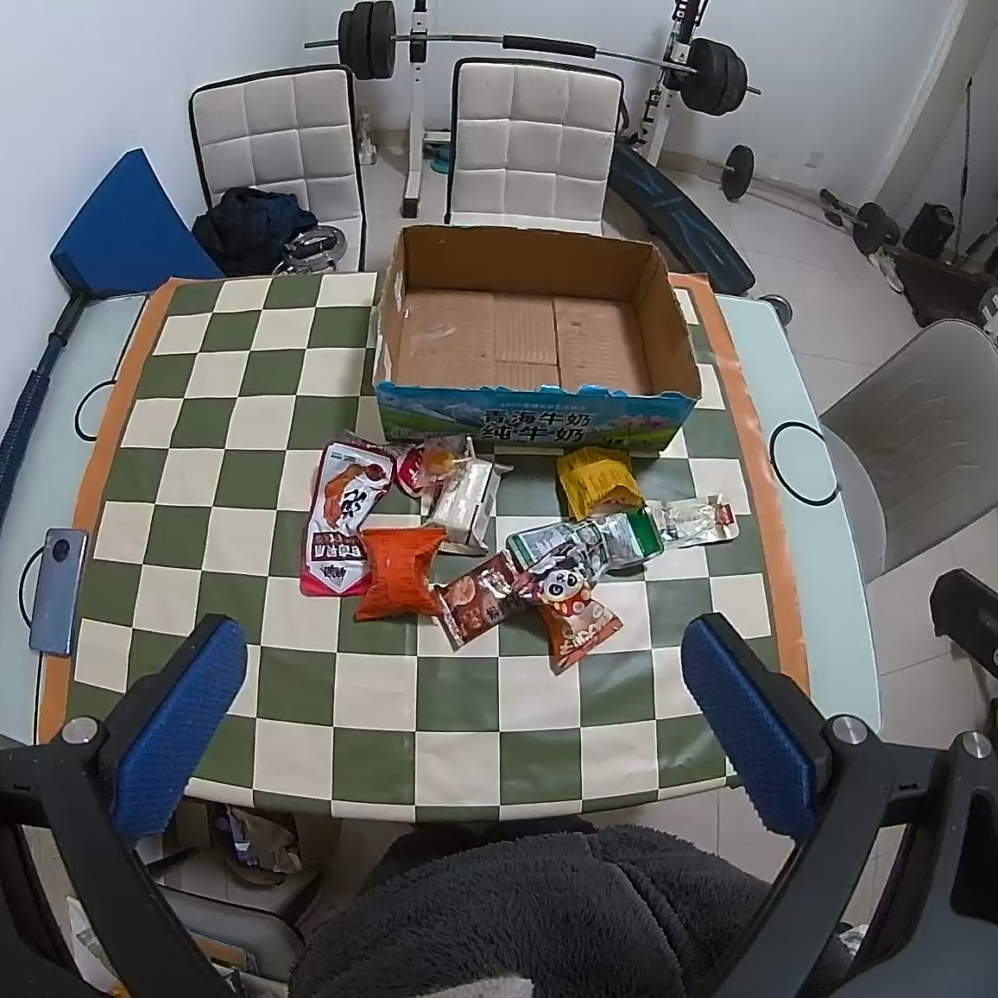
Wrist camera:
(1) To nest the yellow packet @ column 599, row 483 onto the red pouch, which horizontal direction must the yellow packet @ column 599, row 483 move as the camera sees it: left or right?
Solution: left
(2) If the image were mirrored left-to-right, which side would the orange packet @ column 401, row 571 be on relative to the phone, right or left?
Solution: left
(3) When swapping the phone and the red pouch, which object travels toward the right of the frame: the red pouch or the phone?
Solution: the phone
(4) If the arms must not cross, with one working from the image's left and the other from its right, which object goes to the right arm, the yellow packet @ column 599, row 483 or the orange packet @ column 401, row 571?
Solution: the yellow packet
